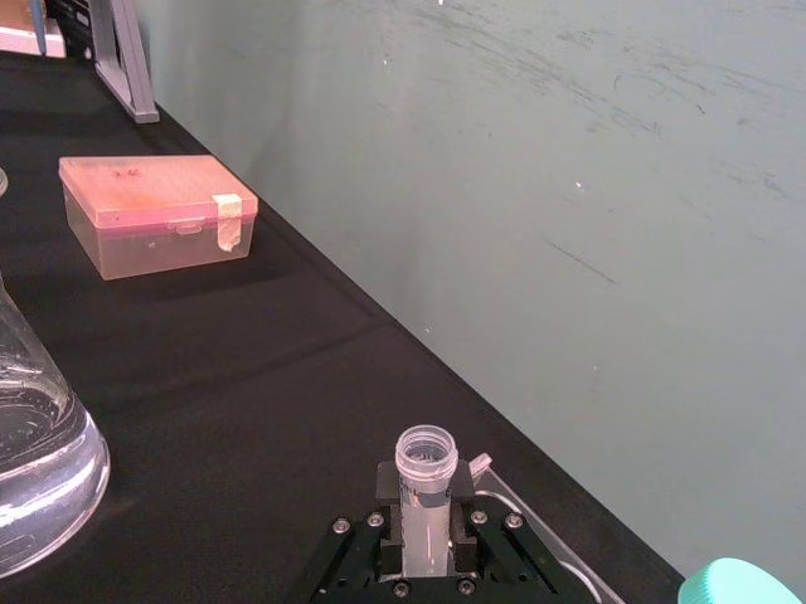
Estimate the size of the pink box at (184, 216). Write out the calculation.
Actual size ≈ 13.3 cm
Endpoints: (67, 218), (255, 216)
Size in pixels = sqrt((255 - 67)^2 + (218 - 216)^2) = 188 px
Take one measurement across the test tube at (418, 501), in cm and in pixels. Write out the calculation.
Actual size ≈ 1.4 cm
Endpoints: (401, 501), (450, 501)
Size in pixels = 450 - 401 = 49 px
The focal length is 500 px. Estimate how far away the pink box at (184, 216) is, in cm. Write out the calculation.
Depth = focal length * actual size / size in pixels = 500 * 13.3 / 188 = 35.4 cm
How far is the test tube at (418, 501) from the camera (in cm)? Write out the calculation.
Depth = focal length * actual size / size in pixels = 500 * 1.4 / 49 = 14.3 cm
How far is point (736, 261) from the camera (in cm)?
53.0
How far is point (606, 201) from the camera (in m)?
0.61
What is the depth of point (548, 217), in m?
0.67
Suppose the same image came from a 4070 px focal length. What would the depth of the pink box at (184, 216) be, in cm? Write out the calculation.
Depth = focal length * actual size / size in pixels = 4070 * 13.3 / 188 = 287.9 cm
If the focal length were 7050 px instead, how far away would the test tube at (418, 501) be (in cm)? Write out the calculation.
Depth = focal length * actual size / size in pixels = 7050 * 1.4 / 49 = 201.4 cm
